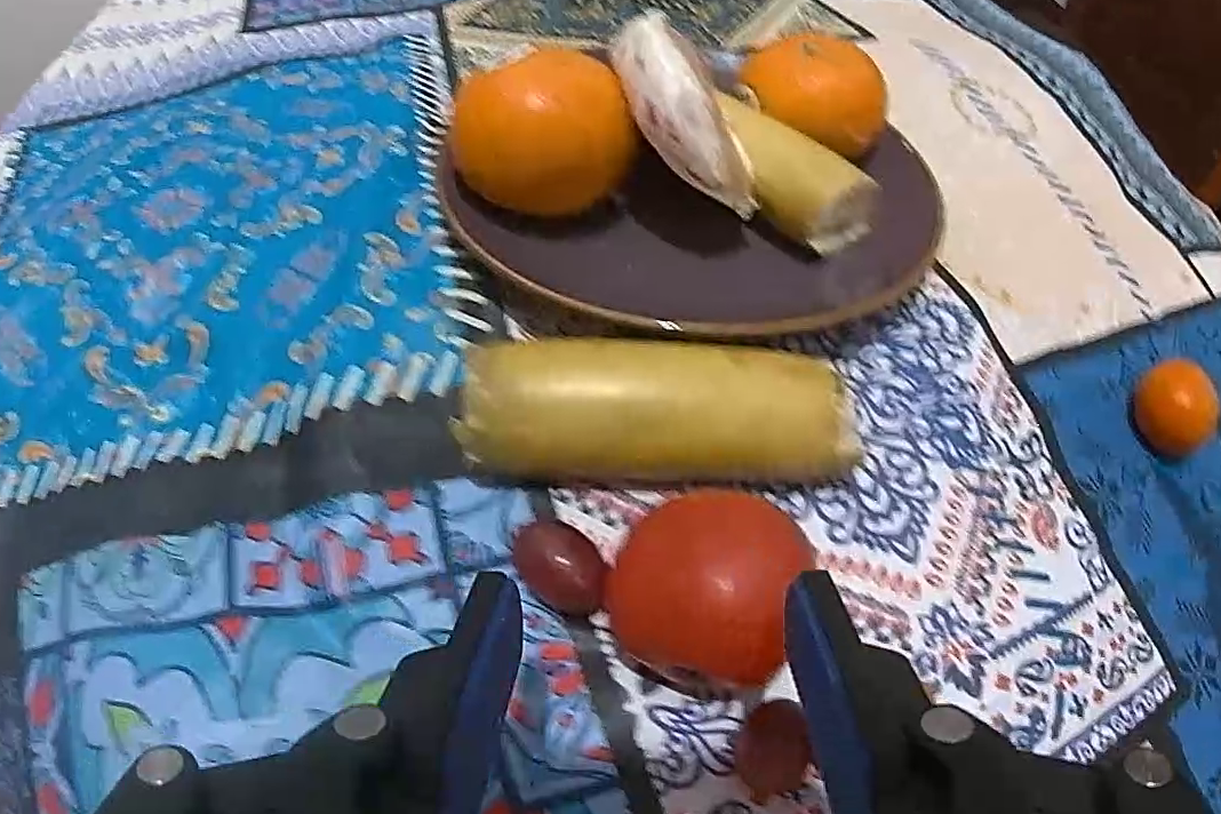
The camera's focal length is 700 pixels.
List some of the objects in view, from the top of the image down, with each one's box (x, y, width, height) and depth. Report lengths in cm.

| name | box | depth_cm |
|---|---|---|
| orange fruit | [741, 34, 146, 125] | 24.8 |
| orange fruit | [449, 48, 189, 169] | 20.5 |
| yellow cylindrical food | [719, 94, 159, 162] | 22.3 |
| brown plate | [438, 129, 505, 207] | 23.8 |
| yellow cylindrical food | [454, 338, 407, 144] | 18.0 |
| orange fruit | [1132, 358, 89, 100] | 21.2 |
| red tomato | [606, 490, 209, 198] | 14.5 |
| dark red grape | [512, 520, 96, 97] | 17.1 |

